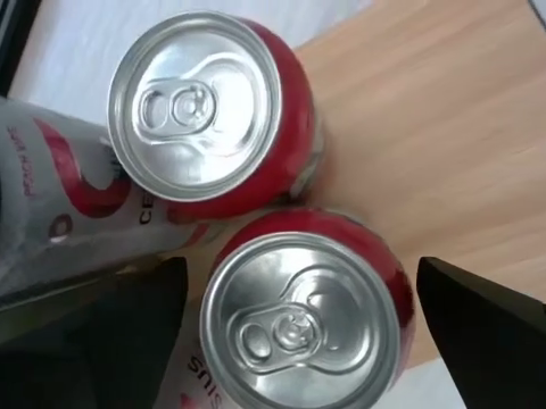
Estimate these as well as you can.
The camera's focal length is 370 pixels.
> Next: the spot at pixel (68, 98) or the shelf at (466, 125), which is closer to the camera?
shelf at (466, 125)
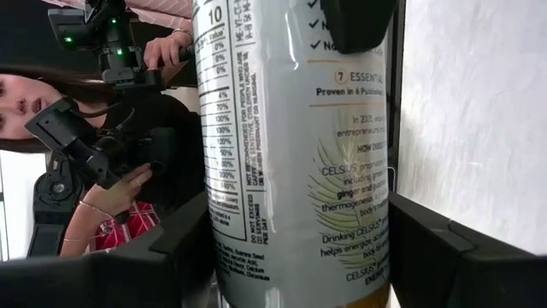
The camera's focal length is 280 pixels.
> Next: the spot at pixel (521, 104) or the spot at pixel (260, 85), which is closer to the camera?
spot at pixel (260, 85)
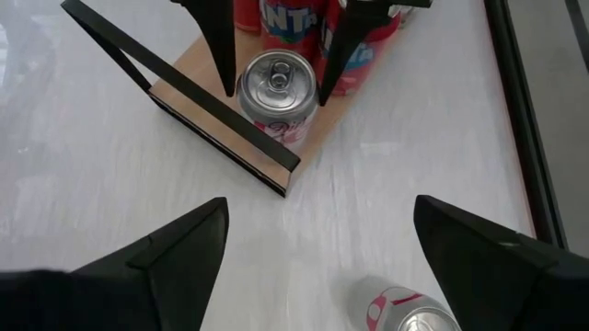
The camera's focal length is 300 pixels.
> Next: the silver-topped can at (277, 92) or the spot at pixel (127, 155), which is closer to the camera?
silver-topped can at (277, 92)
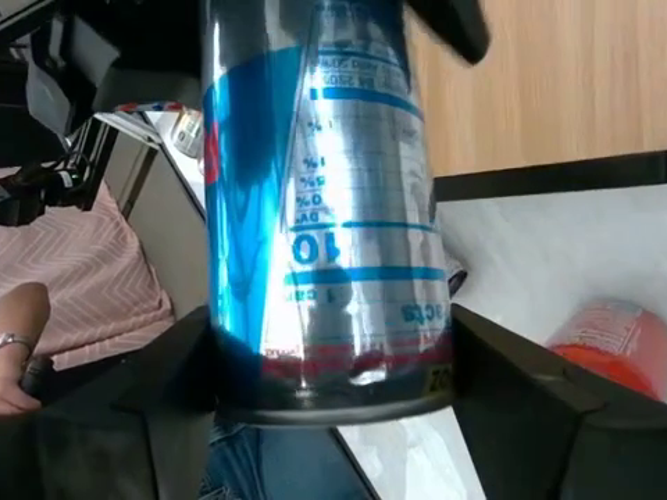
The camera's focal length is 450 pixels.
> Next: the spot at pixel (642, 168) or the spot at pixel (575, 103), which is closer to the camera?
spot at pixel (642, 168)
